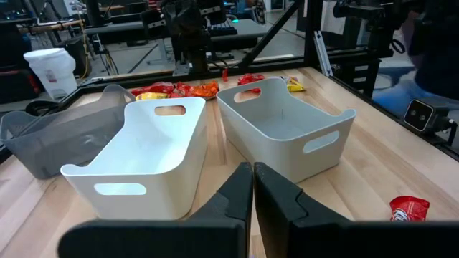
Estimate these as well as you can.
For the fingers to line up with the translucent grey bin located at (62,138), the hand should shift 10.7 inches left.
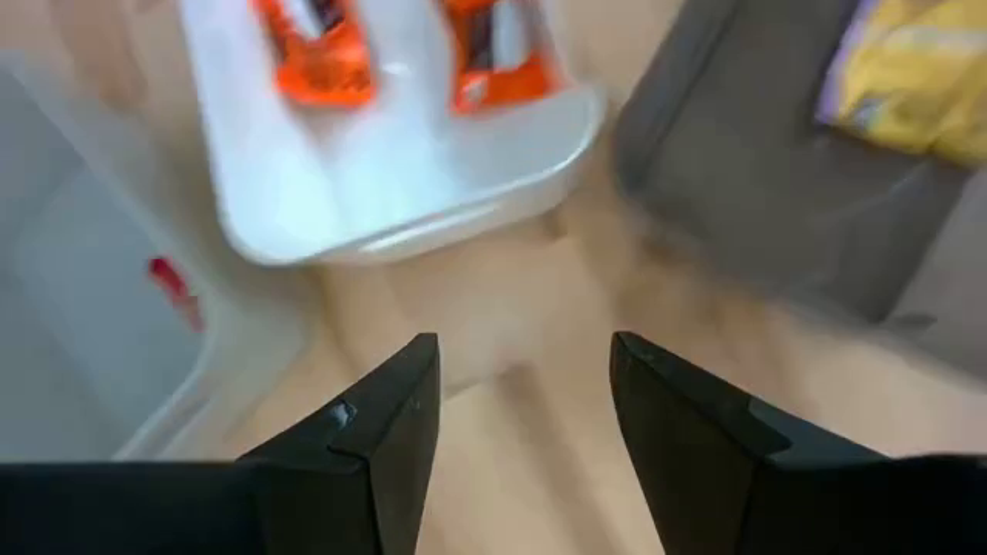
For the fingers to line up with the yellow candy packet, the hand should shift 6.1 inches right.
